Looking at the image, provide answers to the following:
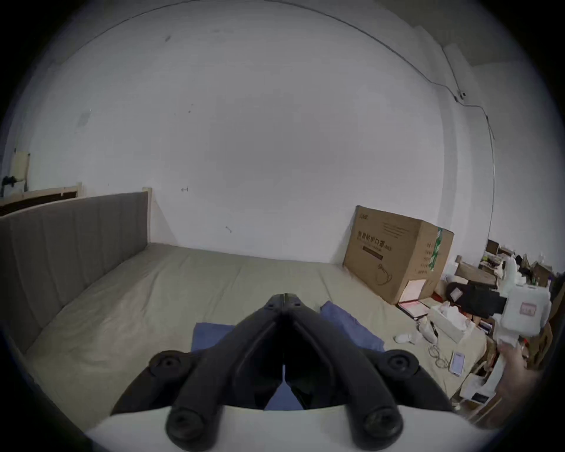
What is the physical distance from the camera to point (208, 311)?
1.694 feet

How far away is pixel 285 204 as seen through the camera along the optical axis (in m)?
1.12

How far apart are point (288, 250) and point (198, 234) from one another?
2.099 ft

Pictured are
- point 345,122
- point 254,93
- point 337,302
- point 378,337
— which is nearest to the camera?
point 378,337

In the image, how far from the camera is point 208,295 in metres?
0.61

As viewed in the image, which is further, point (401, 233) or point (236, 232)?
point (236, 232)

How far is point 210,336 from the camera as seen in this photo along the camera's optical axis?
408 mm

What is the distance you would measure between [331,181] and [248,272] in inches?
32.97

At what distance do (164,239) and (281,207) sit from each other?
869 millimetres

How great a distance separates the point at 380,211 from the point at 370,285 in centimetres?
49.9

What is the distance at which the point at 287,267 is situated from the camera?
1.06 m

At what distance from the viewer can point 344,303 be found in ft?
2.40

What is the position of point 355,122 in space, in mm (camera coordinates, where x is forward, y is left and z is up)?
(1077, -569, 820)

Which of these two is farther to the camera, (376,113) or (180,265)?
(376,113)

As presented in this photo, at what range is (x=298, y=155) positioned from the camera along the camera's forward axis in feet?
3.50

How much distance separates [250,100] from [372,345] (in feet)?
4.84

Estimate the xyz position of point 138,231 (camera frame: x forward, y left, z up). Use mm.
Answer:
(788, 895, -29)

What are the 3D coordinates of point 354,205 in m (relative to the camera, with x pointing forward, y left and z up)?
(1.230, -0.564, 0.169)

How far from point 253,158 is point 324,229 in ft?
2.34

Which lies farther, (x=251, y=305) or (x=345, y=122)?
(x=345, y=122)

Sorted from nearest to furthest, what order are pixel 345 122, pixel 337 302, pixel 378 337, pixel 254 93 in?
pixel 378 337, pixel 337 302, pixel 254 93, pixel 345 122

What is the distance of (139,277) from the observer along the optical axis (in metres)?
0.56

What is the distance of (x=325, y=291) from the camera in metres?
0.83
